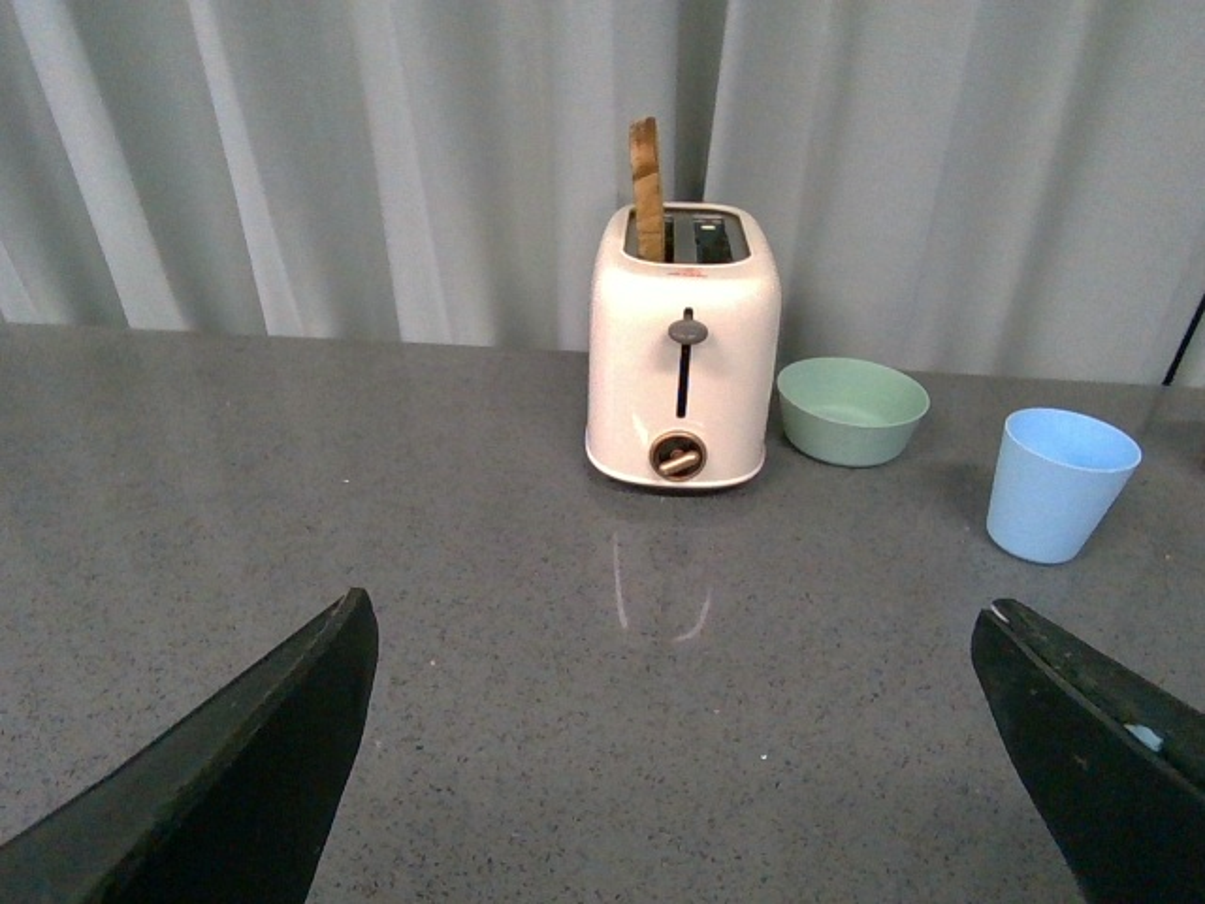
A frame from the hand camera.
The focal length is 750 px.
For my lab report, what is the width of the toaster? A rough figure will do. 123 mm or so.
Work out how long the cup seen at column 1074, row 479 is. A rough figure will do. Around 105 mm, longest side.
